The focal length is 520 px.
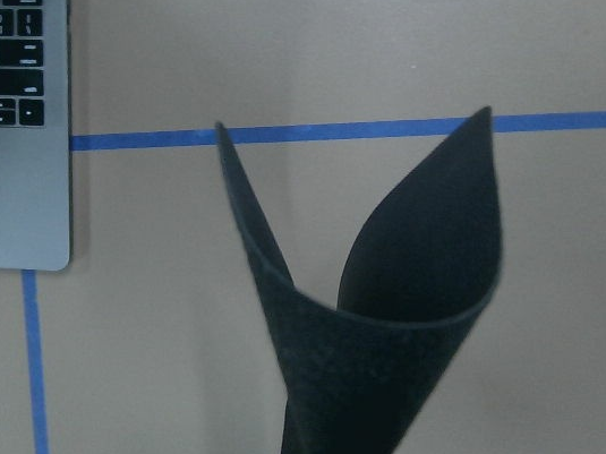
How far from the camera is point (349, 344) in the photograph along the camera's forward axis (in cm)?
10.1

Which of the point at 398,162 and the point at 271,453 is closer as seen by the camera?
the point at 398,162

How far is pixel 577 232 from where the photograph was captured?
32.6 centimetres

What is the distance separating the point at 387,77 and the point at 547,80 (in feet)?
0.310

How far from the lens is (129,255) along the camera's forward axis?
1.115 feet

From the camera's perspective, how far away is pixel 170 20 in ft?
1.054

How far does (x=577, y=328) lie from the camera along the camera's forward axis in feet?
1.095

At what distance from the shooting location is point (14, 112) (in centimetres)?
32.5

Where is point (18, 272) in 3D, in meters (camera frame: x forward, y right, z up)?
(0.345, -0.191, -0.031)

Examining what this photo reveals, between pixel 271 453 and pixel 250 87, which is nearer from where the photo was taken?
pixel 250 87

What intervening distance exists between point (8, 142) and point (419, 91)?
0.263 metres

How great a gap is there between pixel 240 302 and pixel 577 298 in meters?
0.210

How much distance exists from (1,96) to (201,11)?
0.459 ft

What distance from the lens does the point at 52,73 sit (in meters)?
0.322

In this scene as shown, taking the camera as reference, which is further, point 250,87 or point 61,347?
point 61,347

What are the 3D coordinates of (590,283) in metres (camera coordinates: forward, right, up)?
(0.330, 0.177, -0.035)

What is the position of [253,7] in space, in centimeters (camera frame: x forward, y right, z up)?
(31.8, -3.1, 13.6)

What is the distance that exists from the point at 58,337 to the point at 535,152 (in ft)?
1.082

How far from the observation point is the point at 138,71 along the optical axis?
1.070 feet

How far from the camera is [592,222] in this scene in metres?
0.325

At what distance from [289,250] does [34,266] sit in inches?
6.64
